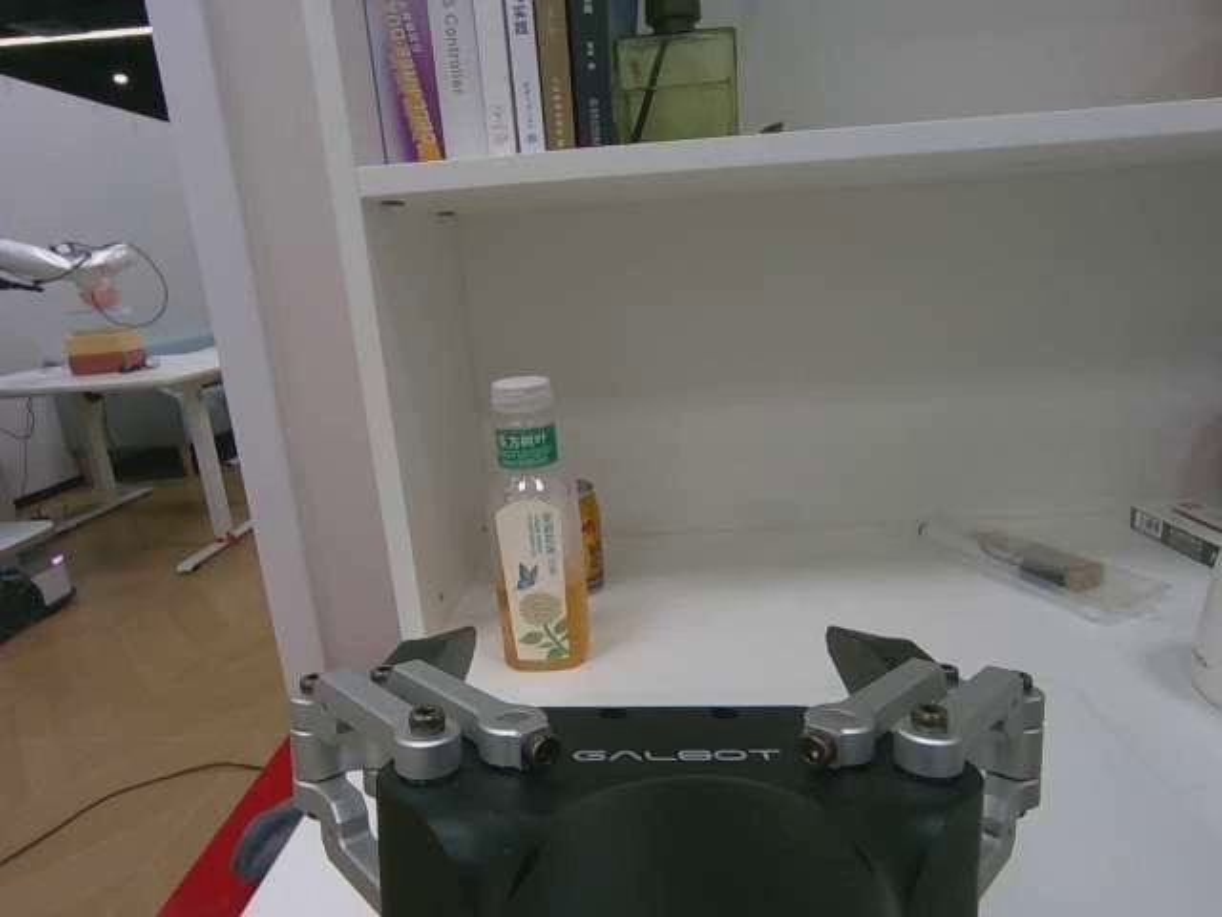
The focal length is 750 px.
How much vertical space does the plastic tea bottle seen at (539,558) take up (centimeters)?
about 20 centimeters
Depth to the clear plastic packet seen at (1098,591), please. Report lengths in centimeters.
about 57 centimeters
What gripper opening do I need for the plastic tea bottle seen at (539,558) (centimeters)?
about 6 centimeters
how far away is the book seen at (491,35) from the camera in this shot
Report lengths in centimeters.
about 49 centimeters
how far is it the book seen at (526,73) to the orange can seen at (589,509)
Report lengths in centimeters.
about 33 centimeters
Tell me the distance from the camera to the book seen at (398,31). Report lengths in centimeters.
about 50 centimeters
